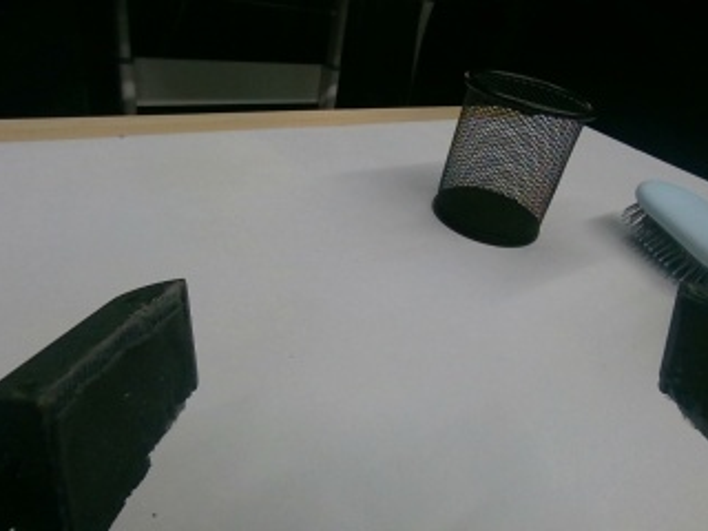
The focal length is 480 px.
[request] Which way do you tap the brush near (706, 251), right or left in this view, to close the gap between it and the cup near (523, 116)?
A: left
B: right
[reply] A
[request] If the cup near (523, 116) slid sideways at a constant speed, which way, left or right, would get it out of the photo later?
A: left
B: right
[reply] A
[request] Going from the bottom of the image toward the top, which do you get to later: the cup near (523, 116) or the brush near (706, 251)?
A: the cup
B: the brush
[reply] A
